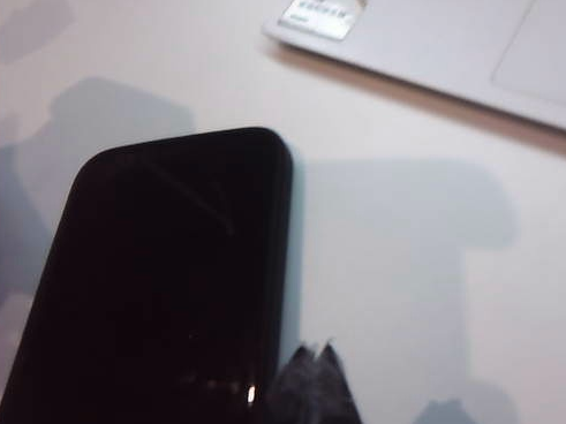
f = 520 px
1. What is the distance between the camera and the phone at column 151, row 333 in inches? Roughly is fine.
6 in
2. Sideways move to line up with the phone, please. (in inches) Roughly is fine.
left by 2 in
